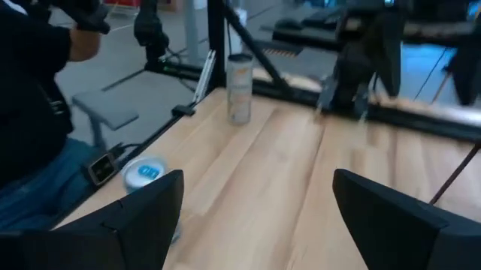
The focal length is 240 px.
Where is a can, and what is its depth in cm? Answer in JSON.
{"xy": [239, 61], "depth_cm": 50.0}
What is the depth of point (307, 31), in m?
1.01
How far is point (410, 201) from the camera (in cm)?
7.3
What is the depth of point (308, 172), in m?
0.47
